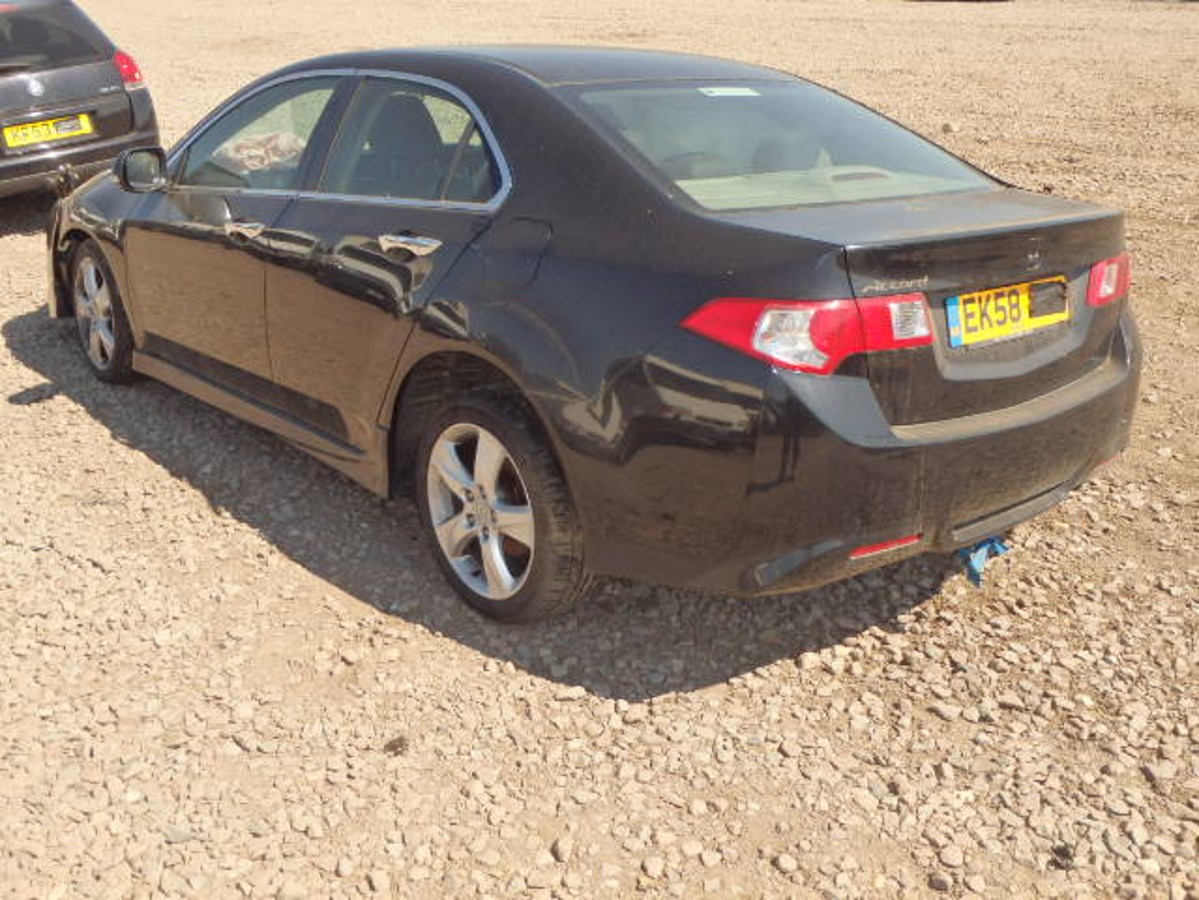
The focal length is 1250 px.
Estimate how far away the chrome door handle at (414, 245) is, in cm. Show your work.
Edge pixels: (377, 240), (438, 249)
Real size ≈ 16.1 cm
Apparent size = √((438 − 377)² + (249 − 240)²) = 62 px
Distance = focal length × real size ÷ apparent size = 1250 × 16.1 ÷ 62 = 324.6 cm
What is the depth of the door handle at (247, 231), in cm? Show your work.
Edge pixels: (224, 229), (265, 229)
Real size ≈ 12.9 cm
Apparent size = 265 − 224 = 41 px
Distance = focal length × real size ÷ apparent size = 1250 × 12.9 ÷ 41 = 393.3 cm
